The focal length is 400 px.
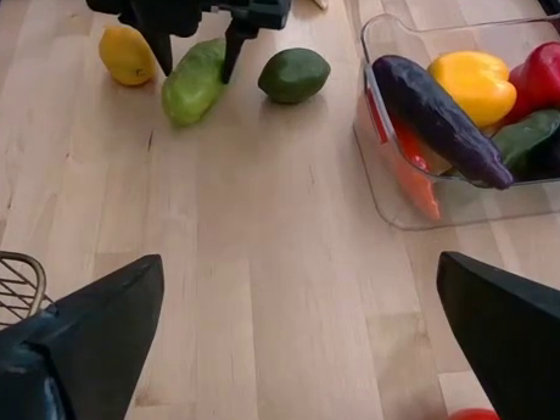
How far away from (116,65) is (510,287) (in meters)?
0.439

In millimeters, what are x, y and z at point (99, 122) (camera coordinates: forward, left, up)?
(426, 201, 97)

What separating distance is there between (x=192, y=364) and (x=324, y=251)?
0.481 feet

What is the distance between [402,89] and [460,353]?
0.720ft

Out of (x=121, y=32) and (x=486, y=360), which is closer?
(x=486, y=360)

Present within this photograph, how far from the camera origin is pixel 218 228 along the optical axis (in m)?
0.367

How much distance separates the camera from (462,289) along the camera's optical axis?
9.7cm

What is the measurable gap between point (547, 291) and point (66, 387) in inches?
3.65

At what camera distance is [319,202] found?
38.0 centimetres

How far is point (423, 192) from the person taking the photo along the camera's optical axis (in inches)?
13.76

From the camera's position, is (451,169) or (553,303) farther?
(451,169)

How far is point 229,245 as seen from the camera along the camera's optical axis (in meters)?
0.359

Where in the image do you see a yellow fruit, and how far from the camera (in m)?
(127, 52), 0.413 m

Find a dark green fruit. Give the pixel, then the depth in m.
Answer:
(294,74), 0.398 m

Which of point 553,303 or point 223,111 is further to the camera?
point 223,111

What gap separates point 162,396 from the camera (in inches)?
11.79

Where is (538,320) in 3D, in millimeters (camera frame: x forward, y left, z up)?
(74, -47, -20)

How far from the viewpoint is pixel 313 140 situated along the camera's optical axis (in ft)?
1.358

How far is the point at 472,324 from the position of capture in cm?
9.3
